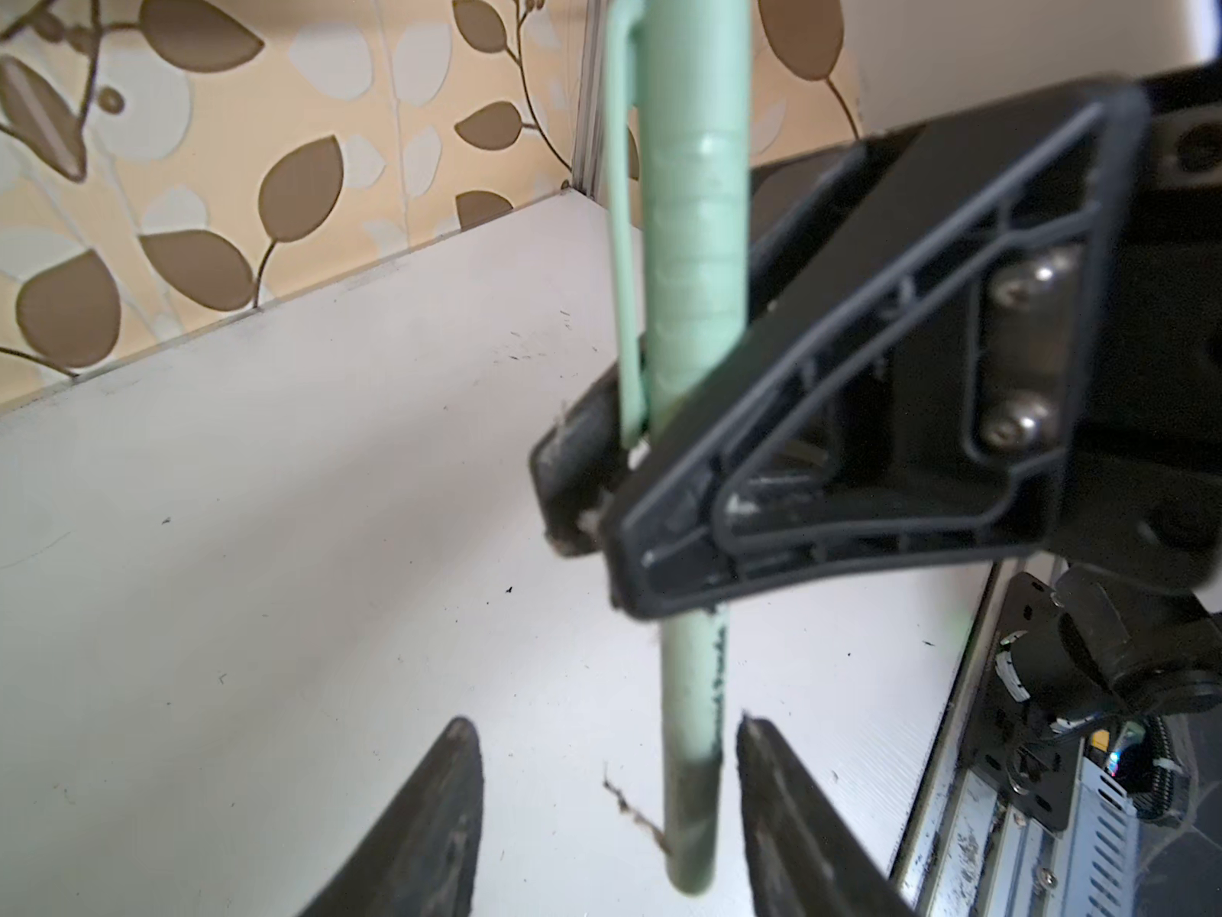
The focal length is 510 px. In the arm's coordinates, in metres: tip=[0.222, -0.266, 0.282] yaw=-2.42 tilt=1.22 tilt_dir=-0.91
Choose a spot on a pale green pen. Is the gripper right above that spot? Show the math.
Pale green pen: pixel (690, 753)
Going straight down, the gripper lands at: (613, 746)
Gap right in the picture ≈ 0.012 m
Gap up in the picture ≈ -0.004 m
Picture right, in the arm's axes = (cos(yaw), sin(yaw)) = (cos(-2.42), sin(-2.42)) = (-0.751, -0.661)
Picture up, in the arm's axes = (-sin(yaw), cos(yaw)) = (0.661, -0.751)
Move = gap right * picture right + gap up * picture up = 0.012 * (-0.751, -0.661) + (-0.004) * (0.661, -0.751) = (-0.012, -0.005) m
Target = tip + move = (0.222, -0.266) + (-0.012, -0.005) = (0.210, -0.271) m
Length of the move = sqrt((-0.012)^2 + (-0.005)^2) = 0.013 m
Lined up (within 0.02 m)? 0.013 < 0.02, so yes
